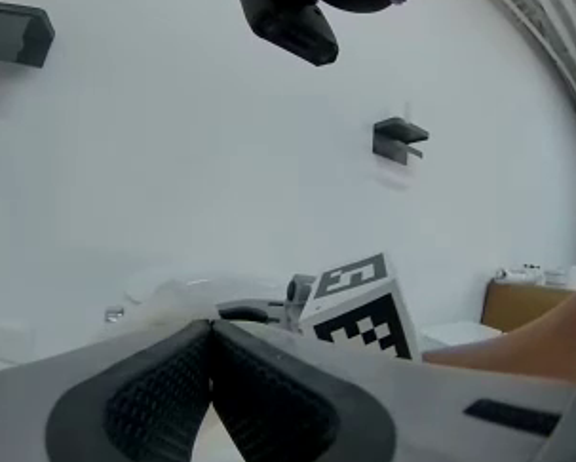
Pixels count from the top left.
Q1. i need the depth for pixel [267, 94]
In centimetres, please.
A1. 78.2 cm

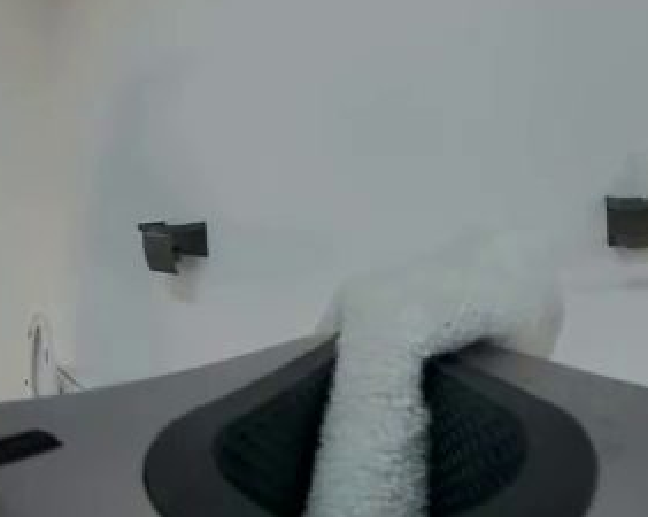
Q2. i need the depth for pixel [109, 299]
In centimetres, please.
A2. 142.2 cm

